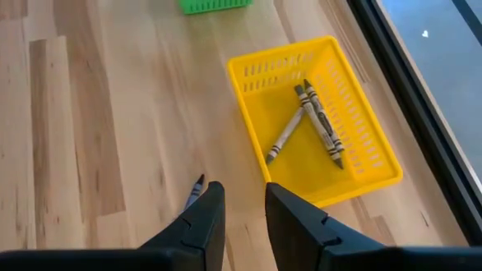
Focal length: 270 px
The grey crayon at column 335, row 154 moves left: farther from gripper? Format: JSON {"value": false}
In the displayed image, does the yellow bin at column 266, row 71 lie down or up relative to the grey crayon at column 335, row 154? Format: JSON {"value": "up"}
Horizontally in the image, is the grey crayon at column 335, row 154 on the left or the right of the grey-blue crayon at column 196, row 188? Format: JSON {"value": "right"}
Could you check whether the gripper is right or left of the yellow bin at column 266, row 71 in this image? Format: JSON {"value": "left"}
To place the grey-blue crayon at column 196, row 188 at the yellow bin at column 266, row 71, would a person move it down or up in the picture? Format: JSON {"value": "up"}
